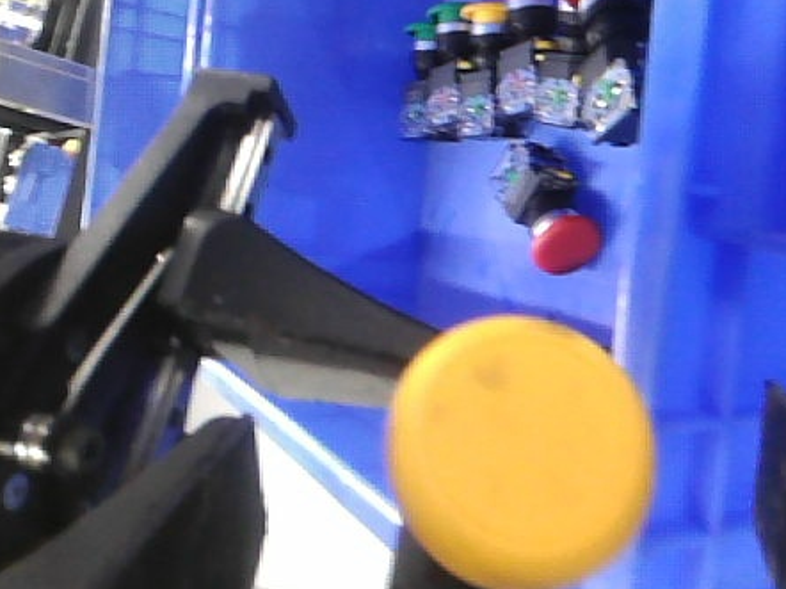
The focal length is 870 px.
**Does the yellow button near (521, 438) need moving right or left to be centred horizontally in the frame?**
left

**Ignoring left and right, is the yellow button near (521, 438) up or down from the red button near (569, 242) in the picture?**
down

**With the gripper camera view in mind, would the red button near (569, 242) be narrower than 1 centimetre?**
No.

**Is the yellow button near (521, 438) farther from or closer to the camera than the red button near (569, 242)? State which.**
closer

